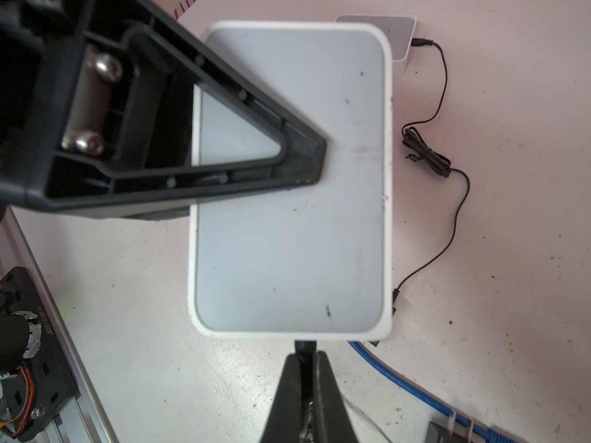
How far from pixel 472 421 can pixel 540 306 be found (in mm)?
106

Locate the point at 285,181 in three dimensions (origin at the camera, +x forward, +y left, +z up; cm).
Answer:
(8.5, 0.3, 1.2)

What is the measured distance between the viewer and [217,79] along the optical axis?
0.088 meters

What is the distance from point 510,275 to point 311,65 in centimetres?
25.1

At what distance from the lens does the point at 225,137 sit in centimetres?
9.1

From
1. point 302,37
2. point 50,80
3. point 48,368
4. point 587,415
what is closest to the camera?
point 50,80

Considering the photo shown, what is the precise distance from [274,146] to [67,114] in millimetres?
57

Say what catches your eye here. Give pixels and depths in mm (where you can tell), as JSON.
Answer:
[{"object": "flat white rounded-rectangle plastic switch", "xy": [287, 248], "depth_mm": 89}, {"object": "pale table", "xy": [550, 188], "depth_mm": 240}, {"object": "blue Ethernet cable", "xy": [392, 373]}]

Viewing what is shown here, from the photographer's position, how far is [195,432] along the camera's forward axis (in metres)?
0.259

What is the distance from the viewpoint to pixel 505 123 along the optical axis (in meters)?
0.269

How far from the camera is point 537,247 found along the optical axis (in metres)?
0.229

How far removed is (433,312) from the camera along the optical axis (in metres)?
0.236

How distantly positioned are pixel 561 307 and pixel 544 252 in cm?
4.3

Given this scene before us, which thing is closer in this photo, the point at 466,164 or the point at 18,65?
the point at 18,65

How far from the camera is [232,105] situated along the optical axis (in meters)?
0.087

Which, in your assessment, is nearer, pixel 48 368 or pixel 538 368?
pixel 538 368

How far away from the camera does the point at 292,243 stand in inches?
3.52

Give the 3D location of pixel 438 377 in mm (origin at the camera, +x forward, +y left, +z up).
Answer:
(220, -121, -124)
